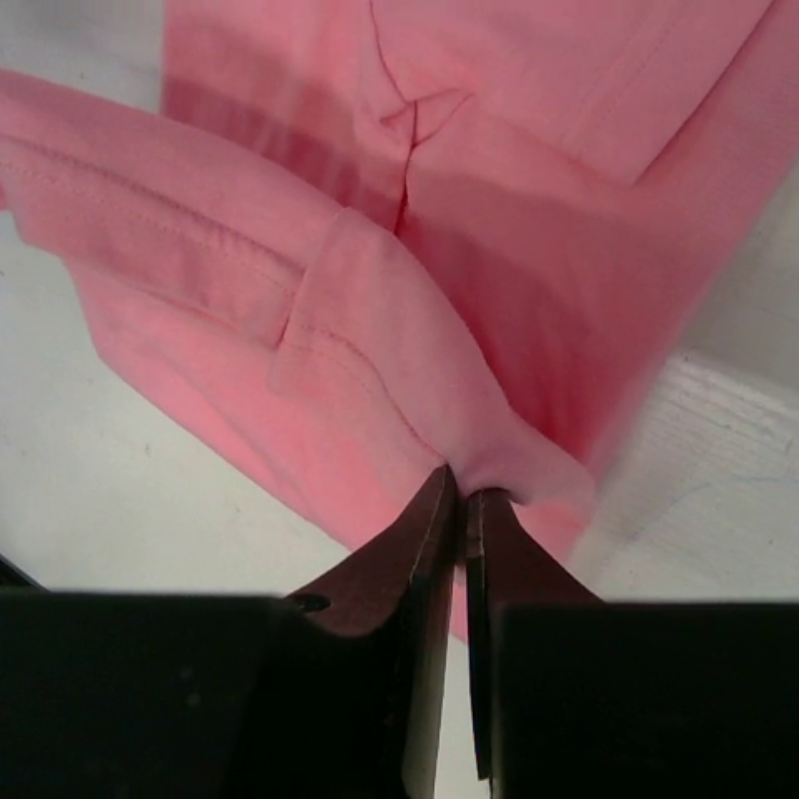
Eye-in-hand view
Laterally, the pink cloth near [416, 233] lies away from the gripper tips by 1.8 cm left.
